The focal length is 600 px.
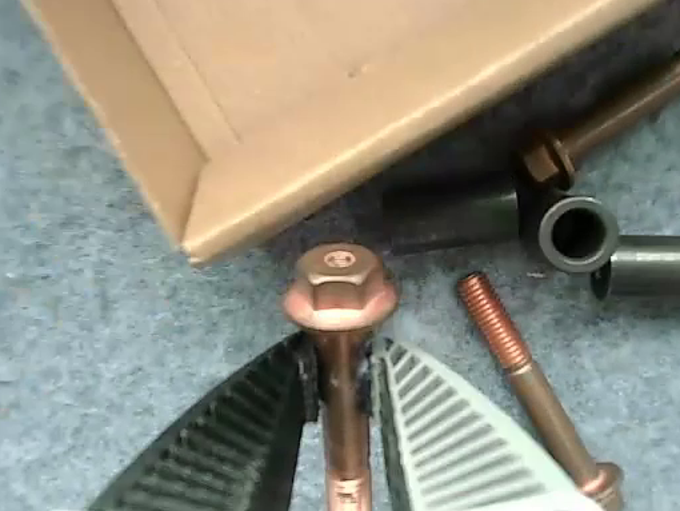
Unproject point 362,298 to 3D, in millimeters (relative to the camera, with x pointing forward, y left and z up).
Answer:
(118, -4, -8)

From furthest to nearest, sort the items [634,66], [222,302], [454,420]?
[222,302]
[634,66]
[454,420]

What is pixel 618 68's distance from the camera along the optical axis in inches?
6.18

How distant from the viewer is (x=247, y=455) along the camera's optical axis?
0.310 ft

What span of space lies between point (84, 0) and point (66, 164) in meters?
0.052

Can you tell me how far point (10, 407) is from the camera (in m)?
0.196

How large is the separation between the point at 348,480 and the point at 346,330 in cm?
4.3

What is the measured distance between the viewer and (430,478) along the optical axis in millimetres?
88

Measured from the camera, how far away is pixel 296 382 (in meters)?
0.118

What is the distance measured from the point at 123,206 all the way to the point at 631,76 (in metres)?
0.147

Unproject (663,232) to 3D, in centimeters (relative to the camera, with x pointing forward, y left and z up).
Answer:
(16.1, -8.8, 0.6)

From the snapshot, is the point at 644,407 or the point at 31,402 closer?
the point at 644,407

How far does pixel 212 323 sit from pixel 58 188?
6.2 cm

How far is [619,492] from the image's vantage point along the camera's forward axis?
0.525 ft

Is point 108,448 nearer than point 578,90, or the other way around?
point 578,90

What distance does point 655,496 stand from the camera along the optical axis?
17.0 centimetres

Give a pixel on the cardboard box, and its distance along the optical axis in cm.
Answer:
[468, 82], 11.2 cm

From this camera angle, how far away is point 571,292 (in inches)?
6.57

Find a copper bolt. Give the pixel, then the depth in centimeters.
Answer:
(344, 430), 13.2 centimeters
